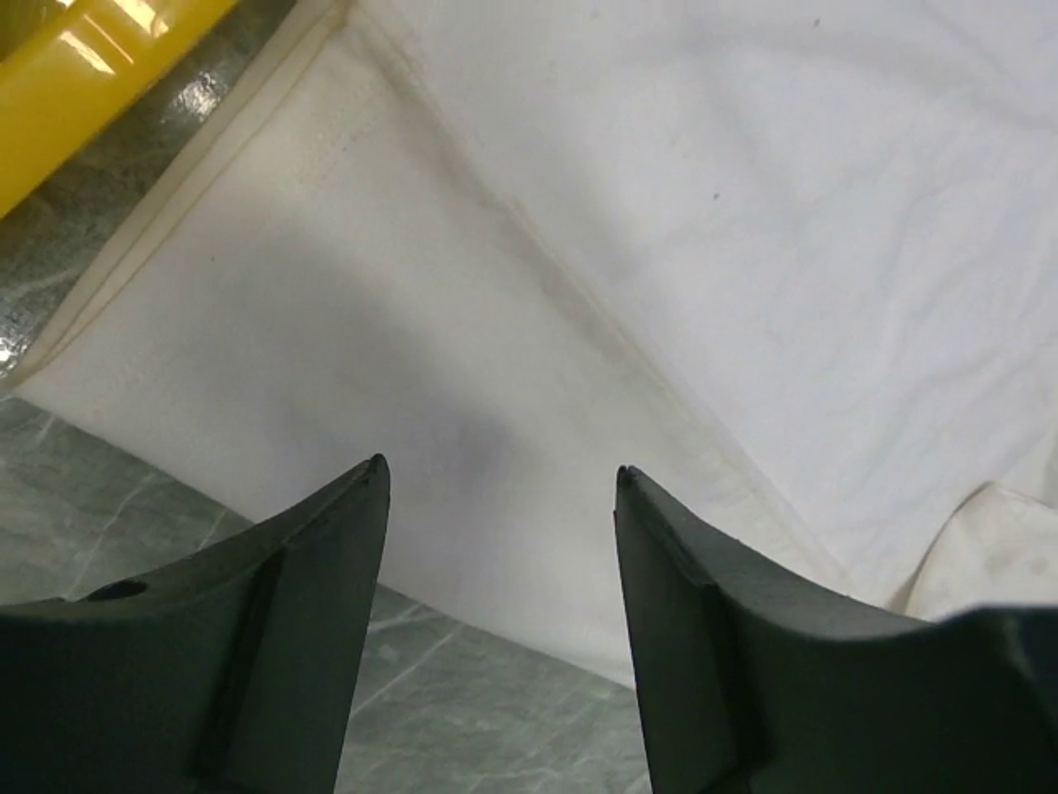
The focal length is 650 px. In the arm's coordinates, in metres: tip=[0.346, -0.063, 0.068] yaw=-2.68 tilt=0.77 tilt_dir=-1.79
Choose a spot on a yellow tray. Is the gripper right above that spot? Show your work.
Yellow tray: pixel (86, 65)
Going straight down, the gripper lands at: (411, 411)
Error right in the image ≈ -0.068 m
Error up in the image ≈ 0.079 m
Image right, in the arm's axes = (cos(yaw), sin(yaw)) = (cos(-2.68), sin(-2.68)) = (-0.895, -0.445)
Image up, in the arm's axes = (-sin(yaw), cos(yaw)) = (0.445, -0.895)
Move = error right × image right + error up × image up = -0.068 × (-0.895, -0.445) + 0.079 × (0.445, -0.895) = (0.096, -0.040) m
Target = tip + move = (0.346, -0.063) + (0.096, -0.040) = (0.442, -0.103) m
Length of the move = √(0.096² + (-0.040)²) = 0.104 m
Lined up (within 0.02 m)? 0.104 ≥ 0.02, so no
